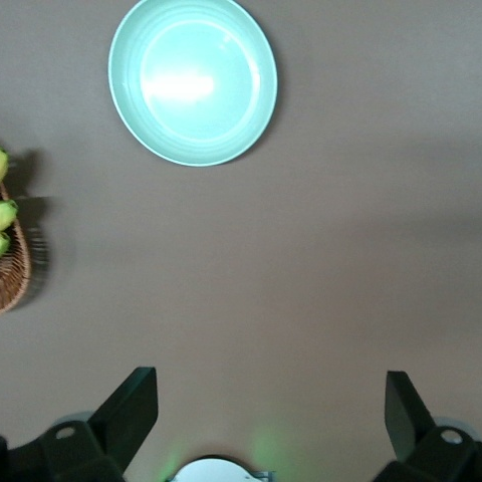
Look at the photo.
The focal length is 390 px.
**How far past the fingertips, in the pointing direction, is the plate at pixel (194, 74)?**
0.333 metres.

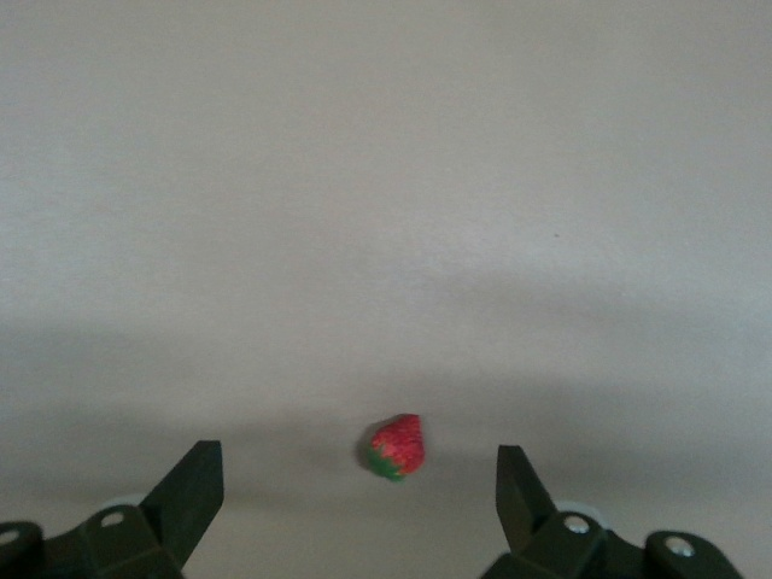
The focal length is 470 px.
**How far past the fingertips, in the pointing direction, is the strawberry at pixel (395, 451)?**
0.083 metres.

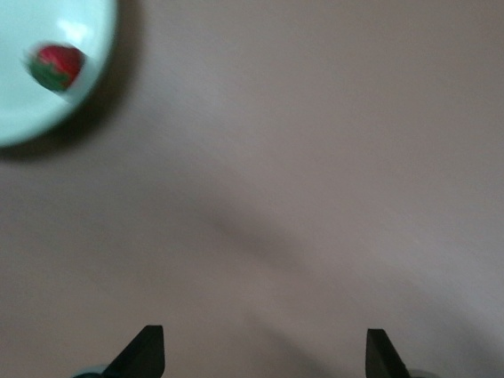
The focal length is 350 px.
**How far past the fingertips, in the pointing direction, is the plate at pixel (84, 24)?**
0.101 metres.

